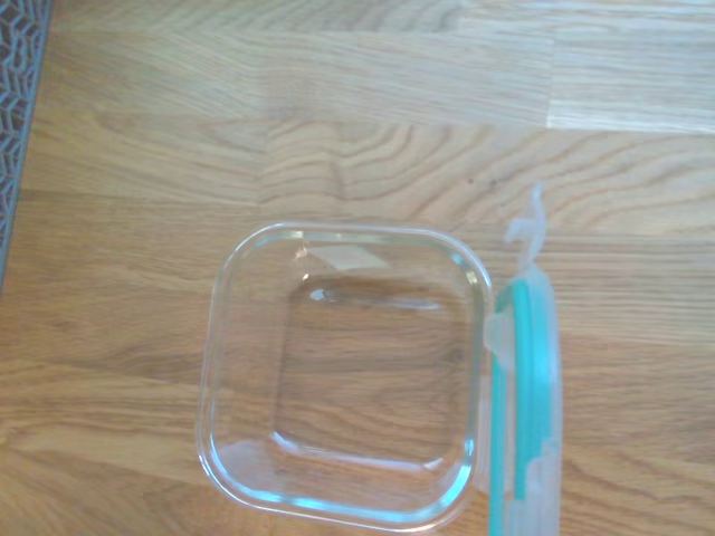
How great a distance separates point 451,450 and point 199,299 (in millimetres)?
159

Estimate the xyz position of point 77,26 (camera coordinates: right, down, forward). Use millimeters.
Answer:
(-179, -153, 419)

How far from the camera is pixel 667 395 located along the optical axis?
1.007ft

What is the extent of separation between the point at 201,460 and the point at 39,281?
0.483 feet

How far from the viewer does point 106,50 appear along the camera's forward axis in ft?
1.349

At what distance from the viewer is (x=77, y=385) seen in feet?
1.258

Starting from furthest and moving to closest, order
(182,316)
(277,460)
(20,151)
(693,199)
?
(20,151) > (182,316) > (277,460) > (693,199)

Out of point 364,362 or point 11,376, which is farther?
point 11,376

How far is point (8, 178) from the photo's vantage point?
15.91 inches

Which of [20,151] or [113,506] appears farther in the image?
[20,151]

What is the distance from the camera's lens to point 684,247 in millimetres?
314

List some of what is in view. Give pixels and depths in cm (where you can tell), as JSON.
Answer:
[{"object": "lid", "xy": [523, 413]}, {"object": "dish", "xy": [342, 385], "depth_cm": 34.5}]

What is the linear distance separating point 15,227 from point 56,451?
0.137 meters

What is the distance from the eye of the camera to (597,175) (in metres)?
0.329

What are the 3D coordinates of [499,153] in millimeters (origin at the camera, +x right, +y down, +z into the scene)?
(68, -61, 342)

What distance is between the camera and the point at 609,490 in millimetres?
308

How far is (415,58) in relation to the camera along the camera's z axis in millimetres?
361

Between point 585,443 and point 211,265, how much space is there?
8.45 inches
